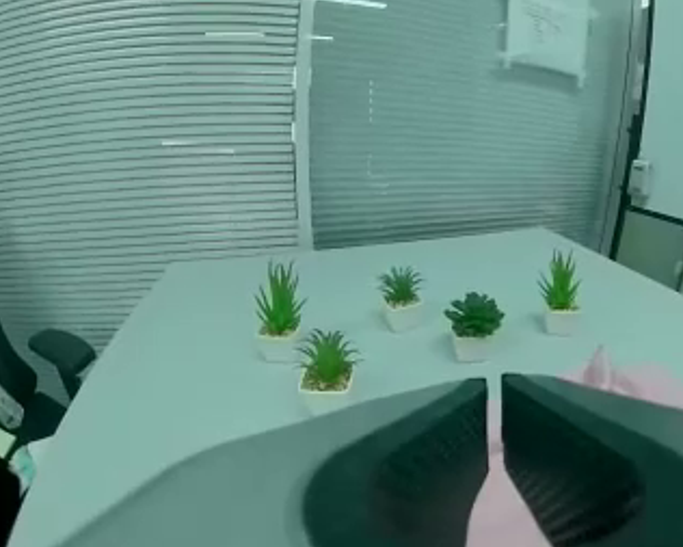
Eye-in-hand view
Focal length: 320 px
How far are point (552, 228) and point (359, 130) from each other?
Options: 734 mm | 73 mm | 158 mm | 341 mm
734 mm
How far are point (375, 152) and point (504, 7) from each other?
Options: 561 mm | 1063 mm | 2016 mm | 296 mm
561 mm
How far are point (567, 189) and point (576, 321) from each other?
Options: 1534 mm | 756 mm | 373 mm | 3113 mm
756 mm
